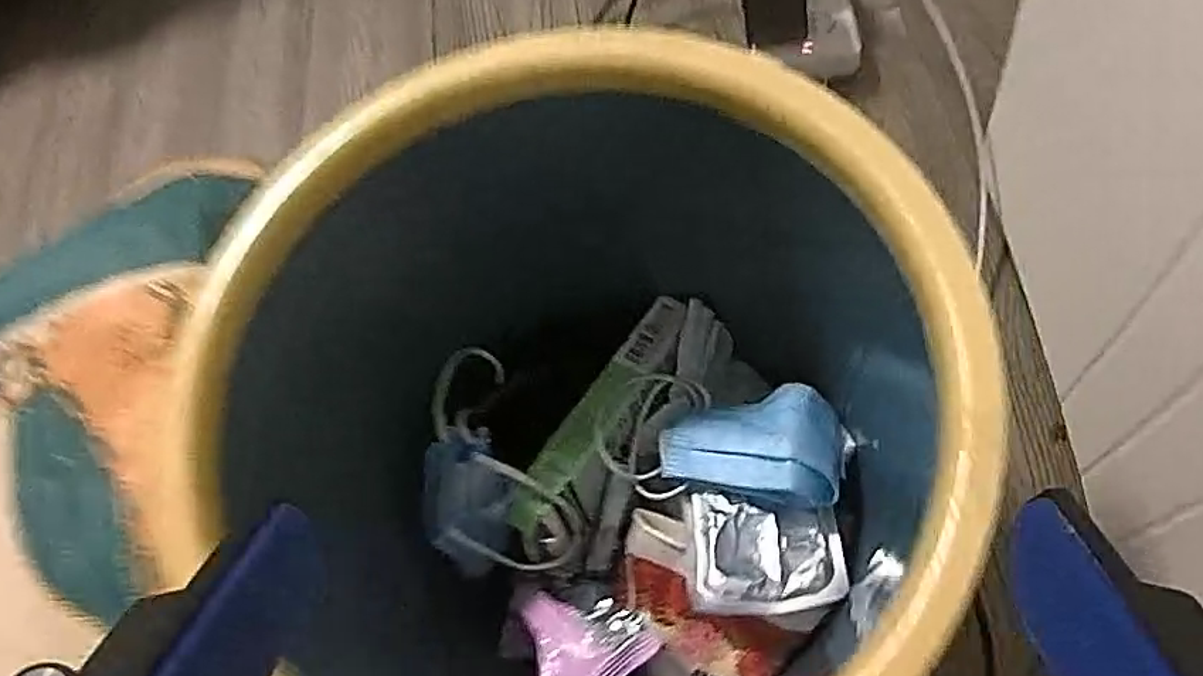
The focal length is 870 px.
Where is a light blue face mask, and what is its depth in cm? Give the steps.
Pixel: (757, 447)
Endpoints: (658, 447), (850, 447)
Size in pixels = 850 - 658 = 192 px
Real size ≈ 8.6 cm
Distance from the camera = focal length × real size / size in pixels = 870 × 8.6 / 192 = 39.0 cm
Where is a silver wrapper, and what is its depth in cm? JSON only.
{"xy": [764, 553], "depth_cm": 36.0}
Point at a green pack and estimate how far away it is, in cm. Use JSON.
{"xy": [597, 432], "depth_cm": 38.4}
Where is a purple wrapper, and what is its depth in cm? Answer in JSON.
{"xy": [583, 652], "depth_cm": 32.0}
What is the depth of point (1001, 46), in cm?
59.3
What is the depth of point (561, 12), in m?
0.668
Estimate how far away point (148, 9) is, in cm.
77.7
